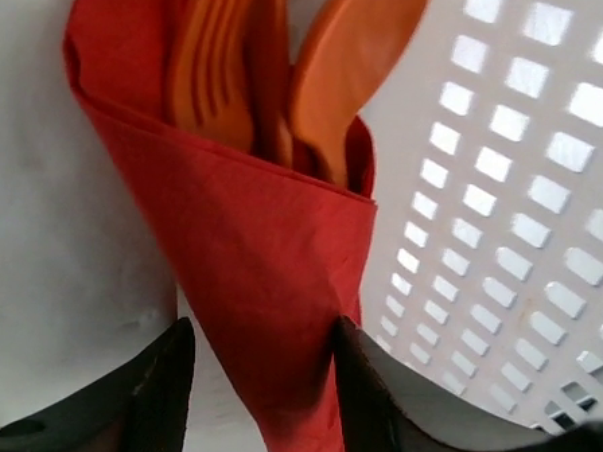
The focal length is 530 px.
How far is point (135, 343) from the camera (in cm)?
14.5
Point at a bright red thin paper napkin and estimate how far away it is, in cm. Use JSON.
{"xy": [265, 245], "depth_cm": 10.3}
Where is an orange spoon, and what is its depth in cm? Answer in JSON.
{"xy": [364, 27], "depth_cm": 9.2}
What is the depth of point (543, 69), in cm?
10.0
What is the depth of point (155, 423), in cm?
9.8
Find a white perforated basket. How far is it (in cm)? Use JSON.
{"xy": [576, 36], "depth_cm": 9.3}
